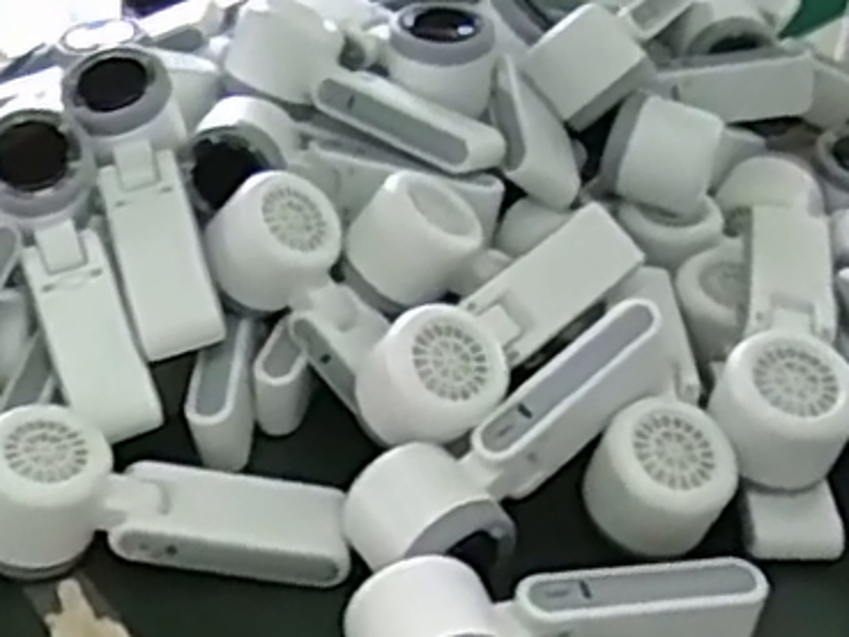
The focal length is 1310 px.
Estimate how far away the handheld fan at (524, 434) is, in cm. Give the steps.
Opposite edges: (355, 552), (667, 352)
True size ≈ 16.3 cm
Size in the image = √((667 − 355)² + (552 − 352)²) = 371 px
Distance = focal length × true size ÷ size in the image = 1310 × 16.3 ÷ 371 = 57.6 cm
